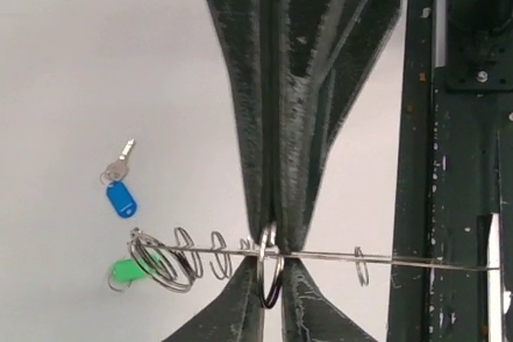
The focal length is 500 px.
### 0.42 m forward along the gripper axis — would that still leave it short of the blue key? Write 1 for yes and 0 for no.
0

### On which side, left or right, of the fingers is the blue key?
left

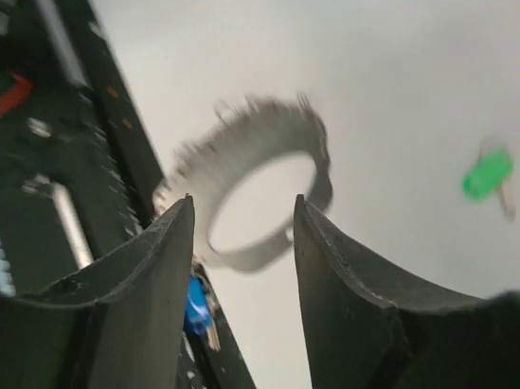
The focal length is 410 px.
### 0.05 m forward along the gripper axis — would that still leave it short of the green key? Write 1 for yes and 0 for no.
1

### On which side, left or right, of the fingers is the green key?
right

